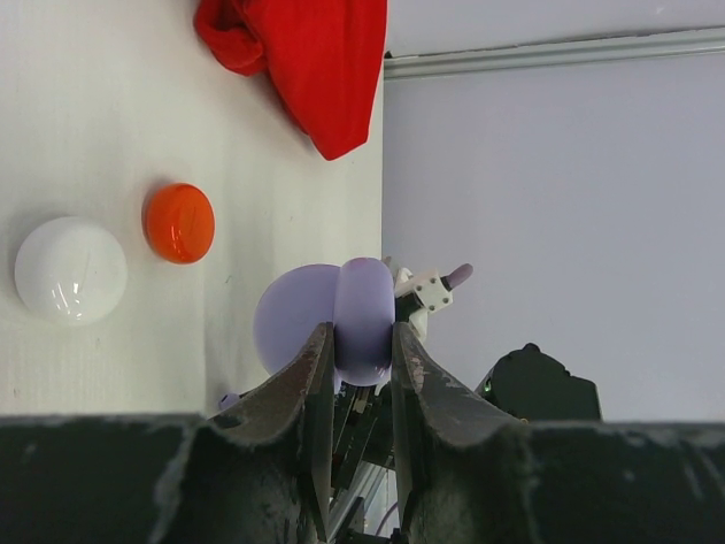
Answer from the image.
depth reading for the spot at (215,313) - 328 mm
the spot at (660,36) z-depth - 720 mm
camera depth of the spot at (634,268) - 771 mm
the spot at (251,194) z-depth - 372 mm
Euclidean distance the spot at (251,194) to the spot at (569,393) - 276 mm
